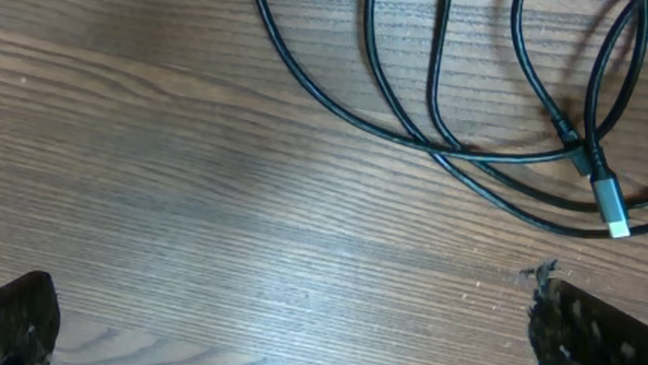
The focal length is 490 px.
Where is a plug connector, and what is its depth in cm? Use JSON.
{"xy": [608, 194], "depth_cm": 24.6}
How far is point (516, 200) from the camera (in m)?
0.269
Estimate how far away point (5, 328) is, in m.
0.079
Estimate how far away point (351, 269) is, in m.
0.280
